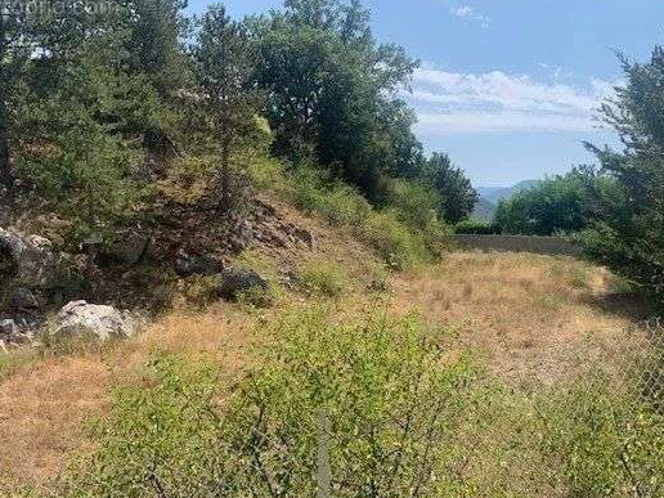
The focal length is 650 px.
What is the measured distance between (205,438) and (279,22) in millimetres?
21388

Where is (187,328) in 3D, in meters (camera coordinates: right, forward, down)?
(-1.94, 8.61, 1.07)

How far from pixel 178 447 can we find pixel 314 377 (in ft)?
1.95

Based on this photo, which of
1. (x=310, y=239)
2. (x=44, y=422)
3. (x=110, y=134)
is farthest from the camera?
(x=310, y=239)

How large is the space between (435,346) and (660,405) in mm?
1519

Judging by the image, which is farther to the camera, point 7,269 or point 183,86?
point 183,86

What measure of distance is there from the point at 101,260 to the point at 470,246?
57.1 ft

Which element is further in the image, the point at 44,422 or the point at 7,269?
the point at 7,269

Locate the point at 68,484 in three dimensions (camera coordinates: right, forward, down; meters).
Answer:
(-1.11, 2.66, 0.99)

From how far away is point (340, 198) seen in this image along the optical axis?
55.1 ft

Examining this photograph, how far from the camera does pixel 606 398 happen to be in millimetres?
3411

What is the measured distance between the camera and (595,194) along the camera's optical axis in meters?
15.7

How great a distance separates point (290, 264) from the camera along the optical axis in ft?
40.9

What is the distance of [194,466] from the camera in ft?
8.09

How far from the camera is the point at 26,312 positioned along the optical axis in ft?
30.0

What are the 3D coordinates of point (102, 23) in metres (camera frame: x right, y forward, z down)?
(-4.16, 11.73, -4.07)

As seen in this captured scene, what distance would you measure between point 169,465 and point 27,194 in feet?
34.7

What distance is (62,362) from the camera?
698 centimetres

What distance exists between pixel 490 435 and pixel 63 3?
11.0 m

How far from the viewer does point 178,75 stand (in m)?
14.8

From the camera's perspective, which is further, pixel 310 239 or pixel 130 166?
pixel 310 239

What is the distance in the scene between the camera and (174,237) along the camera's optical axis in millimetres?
12015

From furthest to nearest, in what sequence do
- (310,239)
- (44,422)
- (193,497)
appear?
1. (310,239)
2. (44,422)
3. (193,497)
